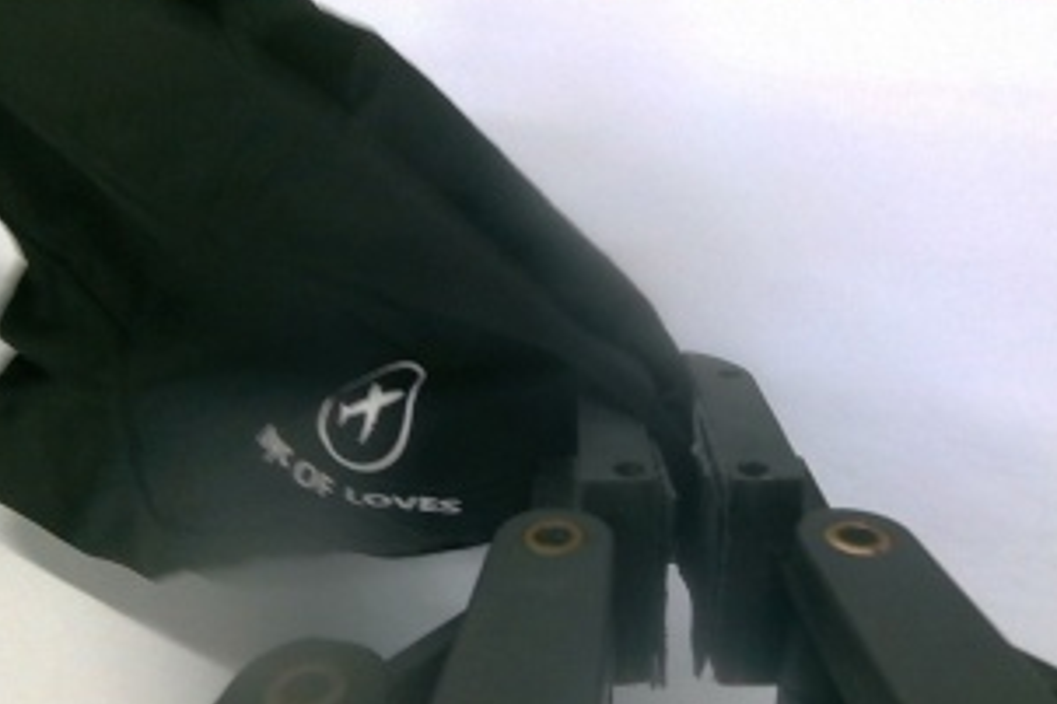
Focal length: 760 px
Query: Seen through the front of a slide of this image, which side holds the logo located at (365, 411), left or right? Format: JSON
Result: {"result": "left"}
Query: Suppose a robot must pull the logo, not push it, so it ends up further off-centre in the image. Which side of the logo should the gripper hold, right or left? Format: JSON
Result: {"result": "left"}
